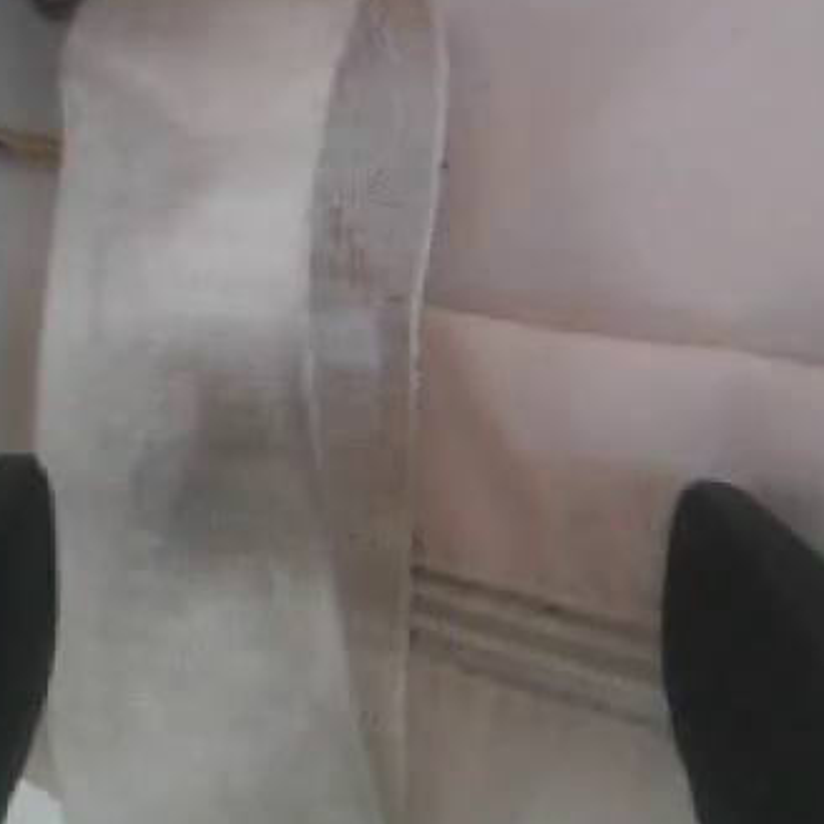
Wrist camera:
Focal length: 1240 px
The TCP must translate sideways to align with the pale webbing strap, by 1 centimeter left.
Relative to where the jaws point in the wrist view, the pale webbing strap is 4 centimeters up.
